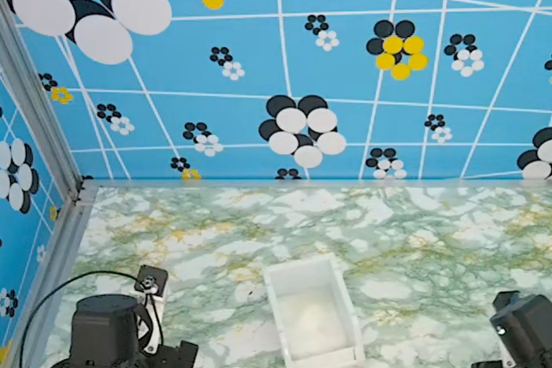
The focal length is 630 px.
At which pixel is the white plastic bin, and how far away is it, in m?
(317, 323), 1.028 m
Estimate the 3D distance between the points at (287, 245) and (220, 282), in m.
0.14
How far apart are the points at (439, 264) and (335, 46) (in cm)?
41.1
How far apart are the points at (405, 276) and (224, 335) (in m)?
0.32
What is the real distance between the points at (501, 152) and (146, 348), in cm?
79.7
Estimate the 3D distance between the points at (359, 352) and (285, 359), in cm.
11.3
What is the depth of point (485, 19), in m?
1.00
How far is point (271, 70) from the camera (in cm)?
108.4
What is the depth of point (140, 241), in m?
1.15
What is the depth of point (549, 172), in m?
1.25
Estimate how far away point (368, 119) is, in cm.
116.3
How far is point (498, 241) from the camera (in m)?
1.14
